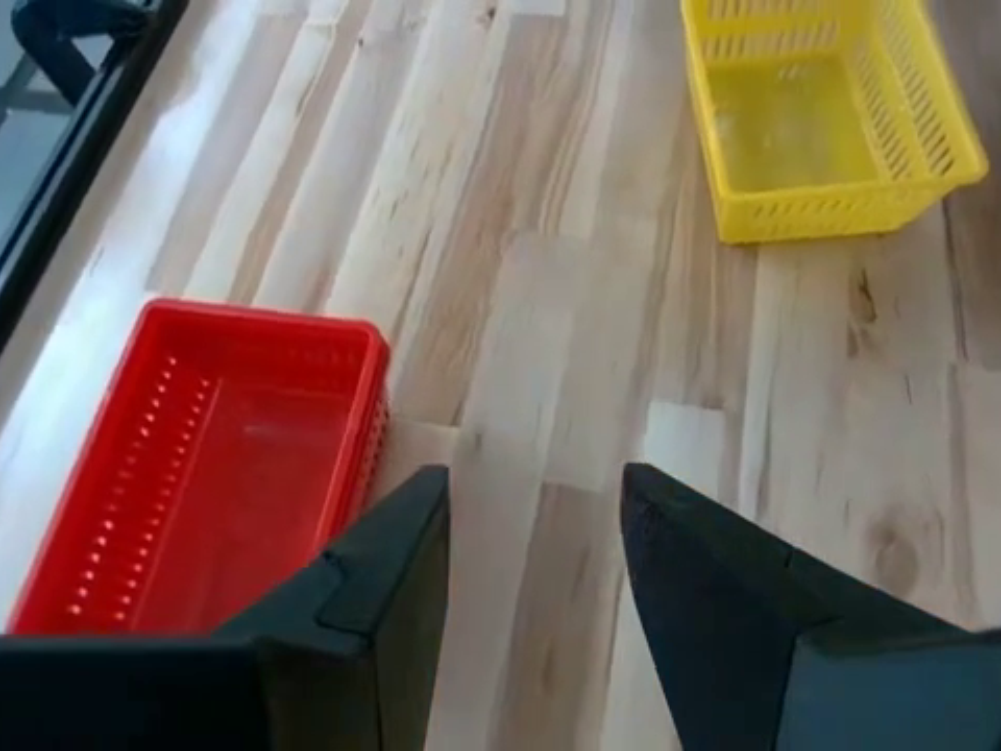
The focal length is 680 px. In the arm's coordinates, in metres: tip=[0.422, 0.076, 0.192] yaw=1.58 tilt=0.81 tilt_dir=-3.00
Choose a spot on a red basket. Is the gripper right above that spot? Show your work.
Red basket: at (220, 478)
Where the gripper would land: (574, 630)
Gap right in the picture ≈ -0.166 m
Gap up in the picture ≈ 0.071 m
Picture right, in the arm's axes = (cos(yaw), sin(yaw)) = (cos(1.58), sin(1.58)) = (-0.009, 1.000)
Picture up, in the arm's axes = (-sin(yaw), cos(yaw)) = (-1.000, -0.009)
Move = gap right × picture right + gap up × picture up = -0.166 × (-0.009, 1.000) + 0.071 × (-1.000, -0.009) = (-0.070, -0.167) m
New position = tip + move = (0.422, 0.076) + (-0.070, -0.167) = (0.352, -0.091) m
Length of the move = √((-0.070)² + (-0.167)²) = 0.181 m
Lined up (within 0.02 m)? 0.181 ≥ 0.02, so no
